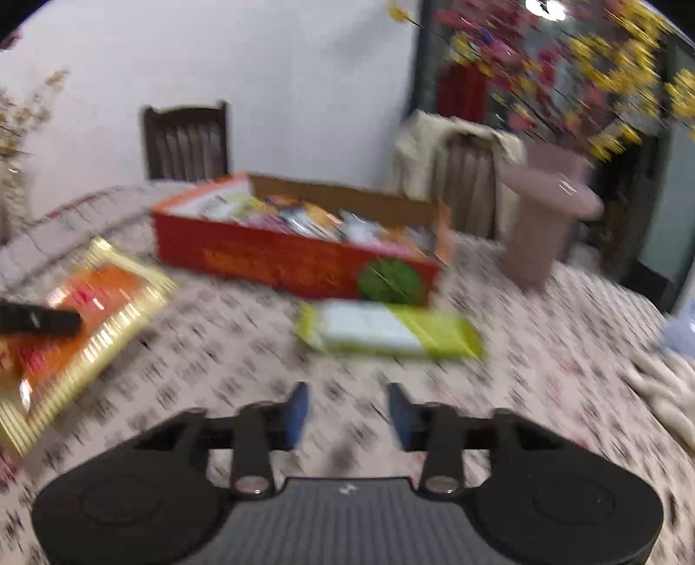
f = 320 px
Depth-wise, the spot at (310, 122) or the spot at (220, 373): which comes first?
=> For the spot at (310, 122) versus the spot at (220, 373), closer to the camera is the spot at (220, 373).
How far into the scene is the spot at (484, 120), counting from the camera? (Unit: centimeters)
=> The distance from the camera to the spot at (484, 120) is 109.2 cm.
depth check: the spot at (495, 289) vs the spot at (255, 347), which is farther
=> Ranking the spot at (495, 289) and the spot at (255, 347) by depth, the farther comes out as the spot at (495, 289).
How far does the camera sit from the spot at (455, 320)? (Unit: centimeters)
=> The depth at the spot at (455, 320) is 27.1 cm.
